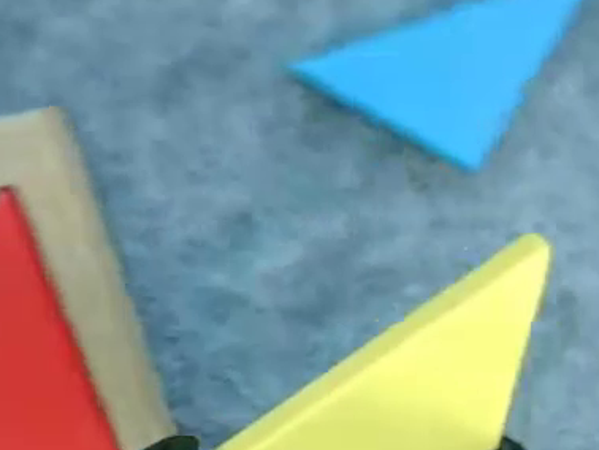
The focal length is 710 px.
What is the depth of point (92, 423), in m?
0.136
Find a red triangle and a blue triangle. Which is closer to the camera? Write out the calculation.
Red triangle: pixel (3, 436), depth: about 13.7 cm
Blue triangle: pixel (444, 76), depth: about 11.0 cm
Depths: 11.0 < 13.7
Closer: blue triangle
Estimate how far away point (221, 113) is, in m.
0.121
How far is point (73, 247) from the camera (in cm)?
12.2
